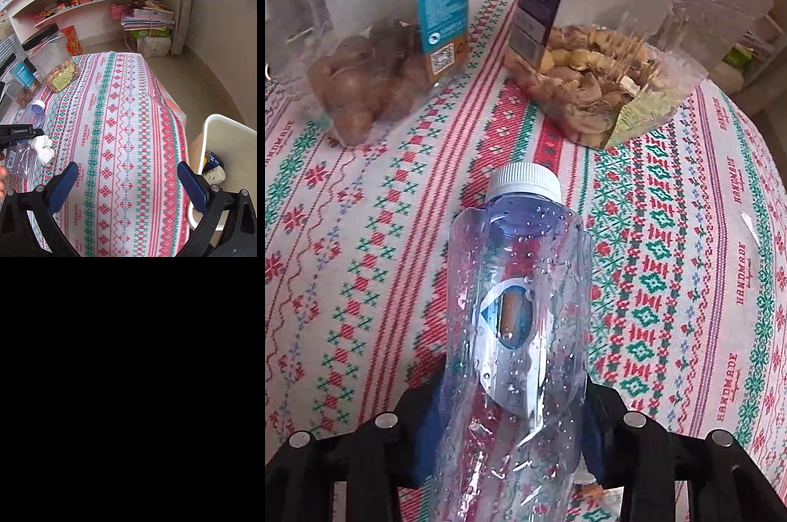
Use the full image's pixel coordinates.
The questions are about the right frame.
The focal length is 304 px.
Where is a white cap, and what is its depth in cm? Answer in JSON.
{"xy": [527, 179], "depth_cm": 11.1}
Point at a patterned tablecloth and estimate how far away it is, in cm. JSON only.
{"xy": [271, 268], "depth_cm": 12.0}
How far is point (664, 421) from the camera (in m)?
0.13
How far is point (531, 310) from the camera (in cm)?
9.5
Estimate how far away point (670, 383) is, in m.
0.14
